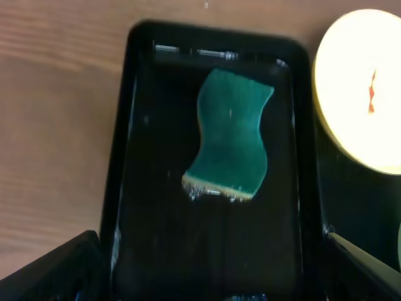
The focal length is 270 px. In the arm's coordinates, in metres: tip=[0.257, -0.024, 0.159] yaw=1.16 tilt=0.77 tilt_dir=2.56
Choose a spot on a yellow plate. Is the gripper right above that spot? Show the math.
Yellow plate: pixel (382, 92)
Where the gripper would land: (179, 240)
Offset right in the picture ~ 0.225 m
Offset up in the picture ~ 0.164 m
Picture right, in the arm's axes = (cos(yaw), sin(yaw)) = (cos(1.16), sin(1.16)) = (0.399, 0.917)
Picture up, in the arm's axes = (-sin(yaw), cos(yaw)) = (-0.917, 0.399)
Move = offset right * picture right + offset up * picture up = 0.225 * (0.399, 0.917) + 0.164 * (-0.917, 0.399) = (-0.061, 0.272) m
New position = tip + move = (0.257, -0.024) + (-0.061, 0.272) = (0.196, 0.248) m
Distance to move = sqrt((-0.061)**2 + 0.272**2) = 0.279 m
Lined up (within 0.02 m)? 0.279 >= 0.02, so no
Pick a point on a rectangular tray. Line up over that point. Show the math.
Rectangular tray: pixel (133, 167)
Where the gripper would land: (179, 240)
Offset right in the picture ~ -0.048 m
Offset up in the picture ~ 0.067 m
Picture right, in the arm's axes = (cos(yaw), sin(yaw)) = (cos(1.16), sin(1.16)) = (0.399, 0.917)
Picture up, in the arm's axes = (-sin(yaw), cos(yaw)) = (-0.917, 0.399)
Move = offset right * picture right + offset up * picture up = -0.048 * (0.399, 0.917) + 0.067 * (-0.917, 0.399) = (-0.081, -0.017) m
New position = tip + move = (0.257, -0.024) + (-0.081, -0.017) = (0.176, -0.041) m
Distance to move = sqrt((-0.081)**2 + (-0.017)**2) = 0.083 m
Lined up before the move (within 0.02 m)? 0.083 >= 0.02, so no
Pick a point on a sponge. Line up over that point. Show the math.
Sponge: pixel (228, 137)
Where the gripper would land: (179, 240)
Offset right in the picture ~ 0.040 m
Offset up in the picture ~ 0.093 m
Picture right, in the arm's axes = (cos(yaw), sin(yaw)) = (cos(1.16), sin(1.16)) = (0.399, 0.917)
Picture up, in the arm's axes = (-sin(yaw), cos(yaw)) = (-0.917, 0.399)
Move = offset right * picture right + offset up * picture up = 0.040 * (0.399, 0.917) + 0.093 * (-0.917, 0.399) = (-0.069, 0.074) m
New position = tip + move = (0.257, -0.024) + (-0.069, 0.074) = (0.188, 0.050) m
Distance to move = sqrt((-0.069)**2 + 0.074**2) = 0.101 m
Lined up before the move (within 0.02 m)? 0.101 >= 0.02, so no
